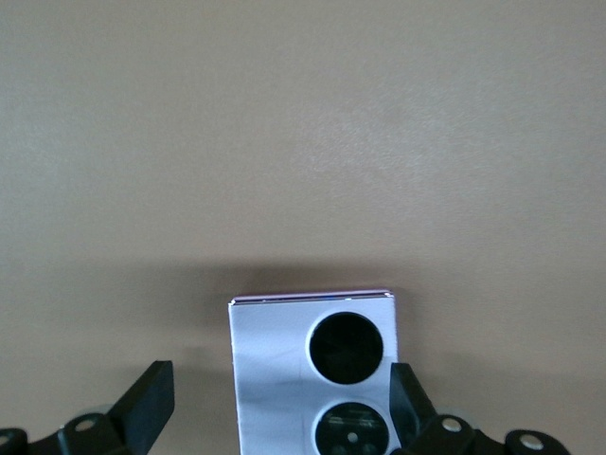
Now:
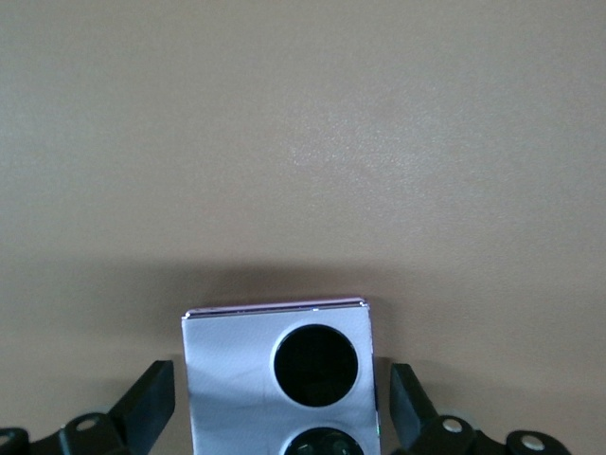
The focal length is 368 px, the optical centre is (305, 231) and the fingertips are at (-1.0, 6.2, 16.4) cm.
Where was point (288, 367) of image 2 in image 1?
[321, 349]
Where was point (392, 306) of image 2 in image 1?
[410, 293]
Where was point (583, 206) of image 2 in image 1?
[582, 192]
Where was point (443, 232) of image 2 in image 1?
[452, 224]
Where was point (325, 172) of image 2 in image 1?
[342, 176]
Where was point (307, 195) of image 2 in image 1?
[327, 198]
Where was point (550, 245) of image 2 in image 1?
[552, 230]
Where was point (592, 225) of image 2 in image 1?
[591, 209]
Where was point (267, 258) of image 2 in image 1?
[296, 255]
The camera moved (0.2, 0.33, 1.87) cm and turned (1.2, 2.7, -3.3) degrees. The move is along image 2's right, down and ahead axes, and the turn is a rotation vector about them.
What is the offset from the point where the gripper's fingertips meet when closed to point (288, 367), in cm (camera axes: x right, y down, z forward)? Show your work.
Same point in image 1: (321, 349)
Lens distortion: small
Without the rotation = (321, 349) rotated by (-1.2, -2.7, 3.3) degrees = (297, 358)
Parallax in x = 297 - 288 = 9 px, too small to triangulate
Depth ~ 13.9 cm
Right of the camera = (x - centre x) * depth / focal length = (288 - 305) * 13.9 / 368 = -0.6 cm
Down from the camera = (y - centre y) * depth / focal length = (367 - 231) * 13.9 / 368 = 5.1 cm
From the fingertips = (right, down, depth) - fingertips = (-0.6, 5.1, 13.9) - (-1.0, 6.2, 16.4) = (0.4, -1.1, -2.5) cm
Would closing now pinch that exact spot? maybe
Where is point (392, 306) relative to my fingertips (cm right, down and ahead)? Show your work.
Same point in image 1: (410, 293)
Lens distortion: small
Without the rotation = (410, 293) rotated by (-1.2, -2.7, 3.3) degrees = (388, 306)
Parallax in x = 388 - 392 = -4 px, too small to triangulate
Depth ~ 15.3 cm
Right of the camera = (x - centre x) * depth / focal length = (392 - 305) * 15.3 / 368 = 3.6 cm
Down from the camera = (y - centre y) * depth / focal length = (306 - 231) * 15.3 / 368 = 3.1 cm
From the fingertips = (right, down, depth) - fingertips = (3.6, 3.1, 15.3) - (-1.0, 6.2, 16.4) = (4.6, -3.1, -1.1) cm
Would closing now pinch that exact spot? no
